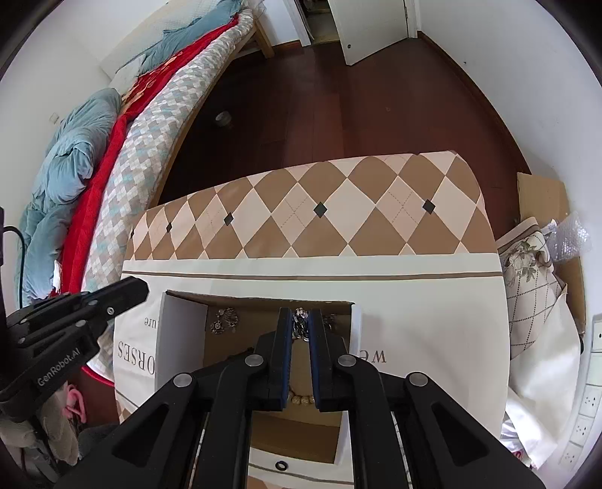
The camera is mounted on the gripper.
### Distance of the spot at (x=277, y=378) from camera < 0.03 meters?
no

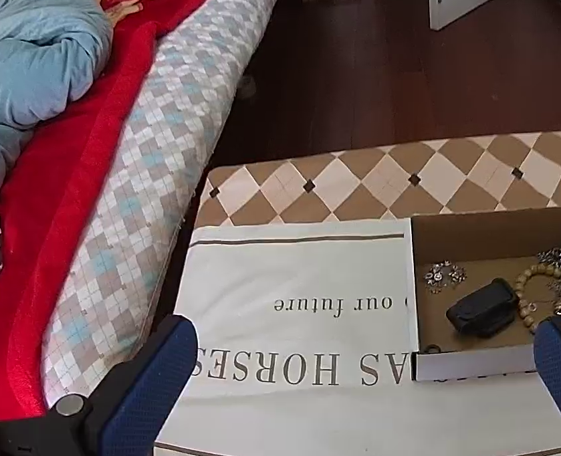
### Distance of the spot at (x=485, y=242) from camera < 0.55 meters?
yes

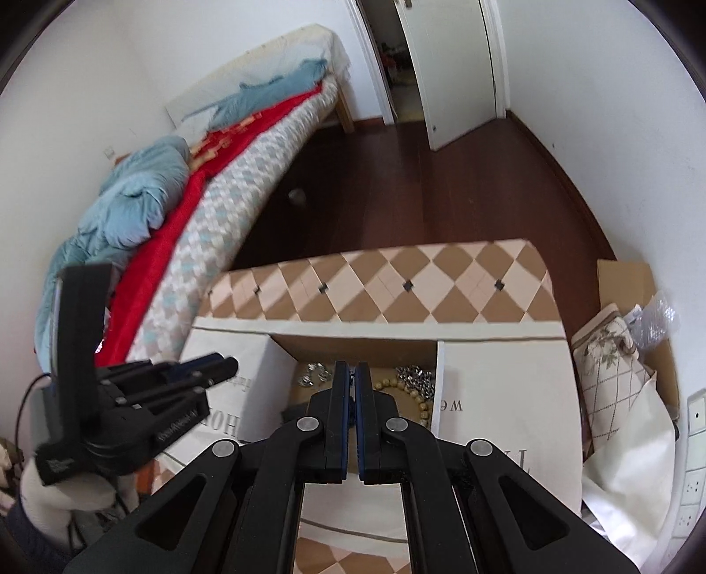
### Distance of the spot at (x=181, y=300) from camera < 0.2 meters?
no

